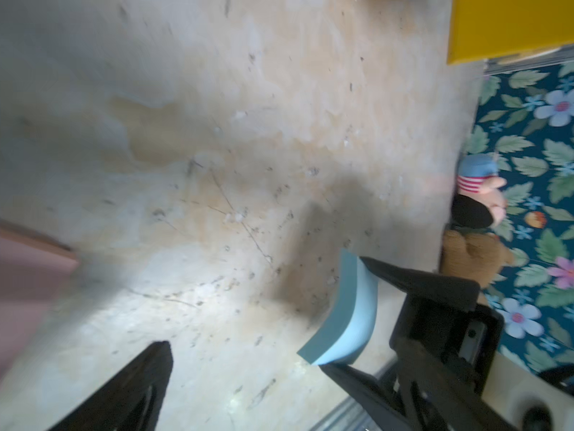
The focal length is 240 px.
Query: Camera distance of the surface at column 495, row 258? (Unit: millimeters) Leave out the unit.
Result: 568
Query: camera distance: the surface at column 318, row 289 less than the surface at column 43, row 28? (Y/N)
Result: N.
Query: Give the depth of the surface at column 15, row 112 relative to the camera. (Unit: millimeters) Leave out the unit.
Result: 86
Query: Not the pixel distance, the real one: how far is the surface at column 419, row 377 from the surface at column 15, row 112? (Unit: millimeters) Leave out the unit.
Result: 166
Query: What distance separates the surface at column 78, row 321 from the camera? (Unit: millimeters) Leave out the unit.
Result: 106
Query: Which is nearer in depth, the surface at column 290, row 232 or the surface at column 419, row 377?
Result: surface at column 419, row 377
